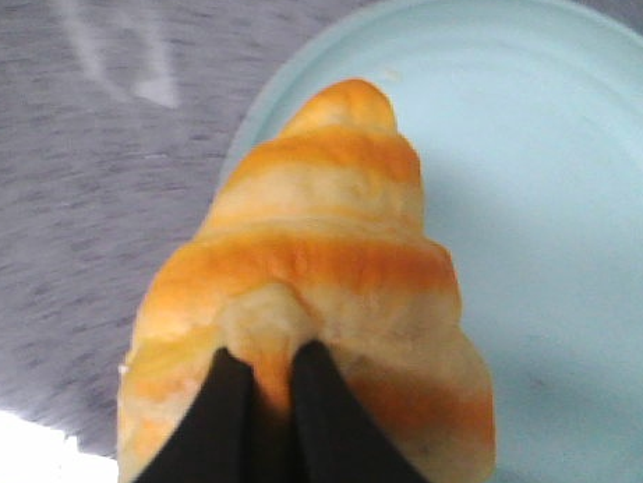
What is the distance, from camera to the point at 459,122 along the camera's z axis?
267 millimetres

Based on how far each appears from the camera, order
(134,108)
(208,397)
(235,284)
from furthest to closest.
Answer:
1. (134,108)
2. (235,284)
3. (208,397)

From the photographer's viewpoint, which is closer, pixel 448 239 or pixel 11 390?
pixel 11 390

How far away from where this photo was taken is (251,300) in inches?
4.53

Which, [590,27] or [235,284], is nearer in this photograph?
[235,284]

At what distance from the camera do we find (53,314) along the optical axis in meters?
0.24

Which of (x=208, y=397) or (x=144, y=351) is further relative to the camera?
(x=144, y=351)

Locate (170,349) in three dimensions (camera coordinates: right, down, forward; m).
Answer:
(-0.026, 0.019, 0.117)

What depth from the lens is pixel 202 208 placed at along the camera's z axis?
9.92 inches

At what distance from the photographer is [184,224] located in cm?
25.0

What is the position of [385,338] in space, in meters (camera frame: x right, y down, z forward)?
(0.011, 0.016, 0.115)

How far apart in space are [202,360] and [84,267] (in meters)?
0.15

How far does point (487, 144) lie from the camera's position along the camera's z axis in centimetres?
26.8

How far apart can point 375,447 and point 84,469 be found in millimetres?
180

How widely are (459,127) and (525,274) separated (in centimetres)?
6.1

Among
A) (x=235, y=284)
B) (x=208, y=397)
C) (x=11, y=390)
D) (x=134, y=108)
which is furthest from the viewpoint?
(x=134, y=108)

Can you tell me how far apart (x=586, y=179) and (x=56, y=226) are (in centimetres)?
20.1

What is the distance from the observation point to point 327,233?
0.12 metres

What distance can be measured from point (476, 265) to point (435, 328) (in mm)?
144

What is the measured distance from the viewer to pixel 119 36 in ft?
0.84

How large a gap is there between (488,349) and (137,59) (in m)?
0.17

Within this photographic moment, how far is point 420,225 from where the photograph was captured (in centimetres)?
13.7

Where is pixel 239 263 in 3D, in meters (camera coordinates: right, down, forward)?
(-0.015, 0.004, 0.121)
